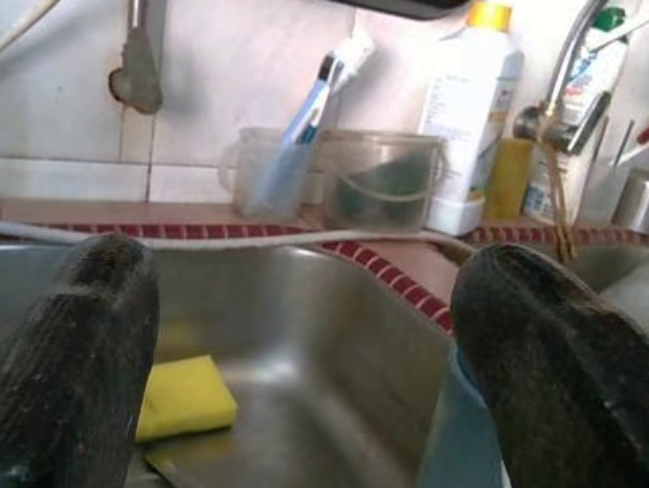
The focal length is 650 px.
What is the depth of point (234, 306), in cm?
59.4
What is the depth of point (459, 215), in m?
0.650
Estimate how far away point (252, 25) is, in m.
0.606
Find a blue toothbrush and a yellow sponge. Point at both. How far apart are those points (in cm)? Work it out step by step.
Blue toothbrush: pixel (309, 107), depth ≈ 58.0 cm
Yellow sponge: pixel (184, 395), depth ≈ 55.6 cm
Difference across the image ≈ 27.4 cm
Depth difference = 58.0 − 55.6 = 2.4 cm
Straight-line distance = √(difference across the image² + depth difference²) = √(27.4² + 2.4²) = 27.5 cm
